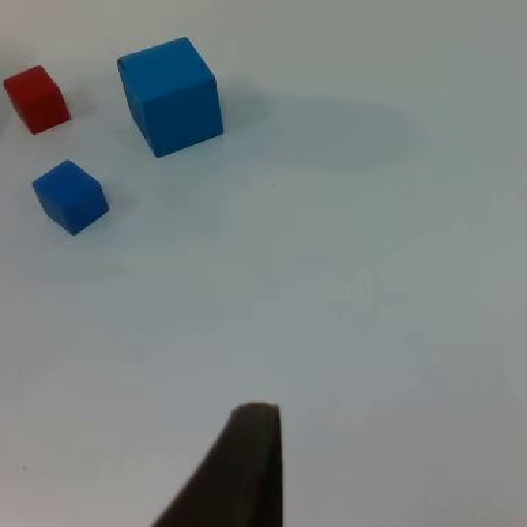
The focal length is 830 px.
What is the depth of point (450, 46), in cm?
62.4
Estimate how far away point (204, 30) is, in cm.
64.3
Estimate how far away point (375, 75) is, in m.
0.604
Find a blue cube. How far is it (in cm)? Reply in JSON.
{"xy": [169, 83], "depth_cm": 51.8}
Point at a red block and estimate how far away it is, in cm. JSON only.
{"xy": [36, 96], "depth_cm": 55.1}
